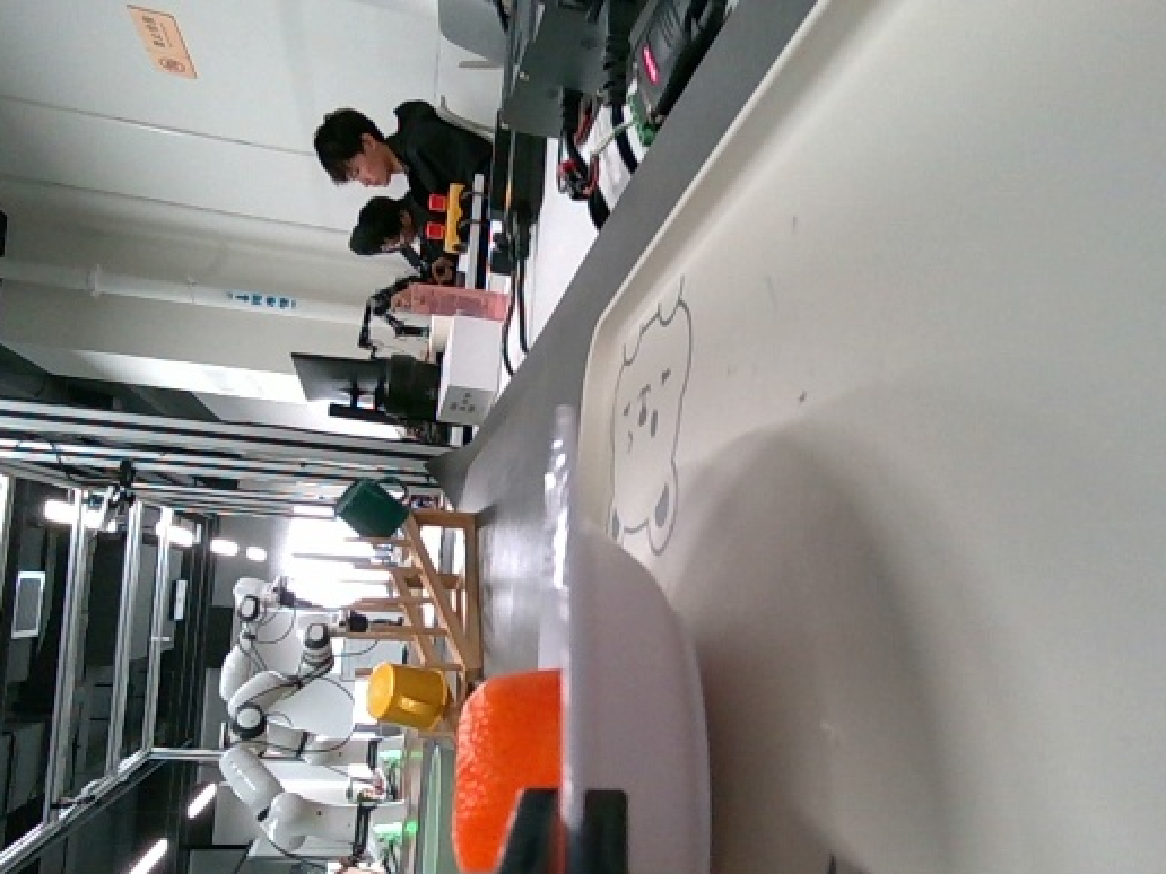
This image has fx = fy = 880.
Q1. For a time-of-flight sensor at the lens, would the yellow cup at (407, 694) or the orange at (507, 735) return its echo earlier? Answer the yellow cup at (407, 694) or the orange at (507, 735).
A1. The orange.

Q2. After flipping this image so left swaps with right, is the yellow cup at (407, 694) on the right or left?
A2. Right.

